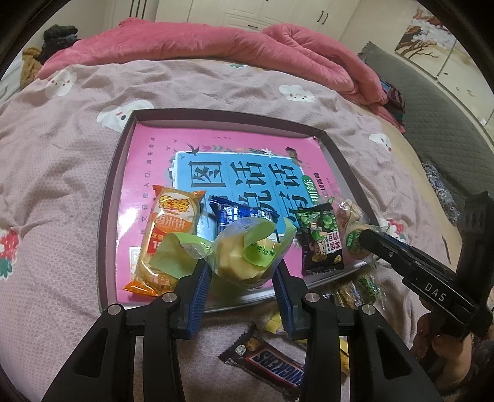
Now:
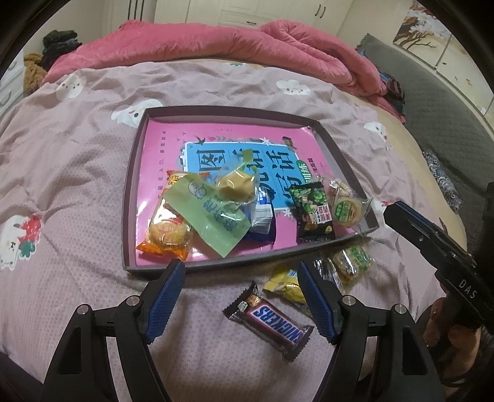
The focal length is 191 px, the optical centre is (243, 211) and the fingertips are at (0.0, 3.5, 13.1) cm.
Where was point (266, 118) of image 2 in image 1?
[269, 126]
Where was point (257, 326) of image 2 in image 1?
[257, 370]
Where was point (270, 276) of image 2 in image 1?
[271, 315]
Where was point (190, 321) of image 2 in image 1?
[182, 367]
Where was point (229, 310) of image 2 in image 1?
[225, 355]
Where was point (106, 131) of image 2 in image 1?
[88, 136]
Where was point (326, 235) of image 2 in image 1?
[334, 265]
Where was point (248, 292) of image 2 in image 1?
[247, 336]
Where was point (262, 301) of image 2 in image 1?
[263, 345]
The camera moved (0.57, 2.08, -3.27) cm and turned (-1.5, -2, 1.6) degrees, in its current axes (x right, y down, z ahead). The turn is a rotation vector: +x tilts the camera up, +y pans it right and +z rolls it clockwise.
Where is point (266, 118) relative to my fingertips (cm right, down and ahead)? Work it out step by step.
Same point in image 1: (269, 126)
Lens distortion: small
With the camera's turn undone = (269, 126) rotated by (1.5, 2, -1.6) degrees = (274, 119)
Shift in x = 274 - 266 = 8 px, too small to triangulate
Estimated depth ≈ 29.4 cm
Right of the camera ≈ 4.0 cm
Down from the camera ≈ -15.7 cm
Offset = (right, down, depth) - fingertips = (4.0, -15.7, 29.4) - (0.0, 3.5, 13.1) = (4.0, -19.2, 16.3) cm
Between the fingers? no
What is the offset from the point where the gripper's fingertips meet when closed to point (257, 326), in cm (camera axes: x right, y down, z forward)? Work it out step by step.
Same point in image 1: (257, 370)
Lens distortion: too large to triangulate
Estimated depth ≈ 14.5 cm
Right of the camera ≈ 1.3 cm
Down from the camera ≈ 9.9 cm
Offset = (right, down, depth) - fingertips = (1.3, 9.9, 14.5) - (0.0, 3.5, 13.1) = (1.3, 6.4, 1.4) cm
Between the fingers? no
